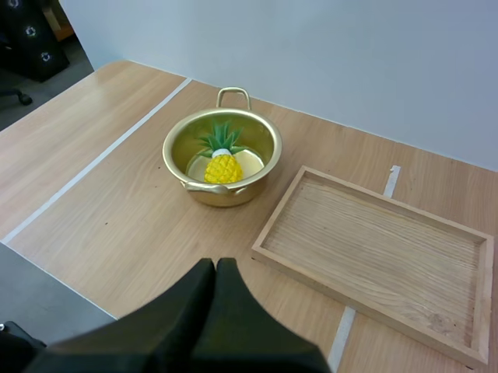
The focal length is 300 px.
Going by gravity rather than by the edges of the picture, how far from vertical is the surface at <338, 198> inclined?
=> 89°.
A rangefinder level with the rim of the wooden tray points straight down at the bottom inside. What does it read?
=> 15 mm.
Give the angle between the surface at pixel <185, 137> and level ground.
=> 79°.
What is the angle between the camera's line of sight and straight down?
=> 39°.
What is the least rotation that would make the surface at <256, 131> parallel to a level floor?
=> 82°.
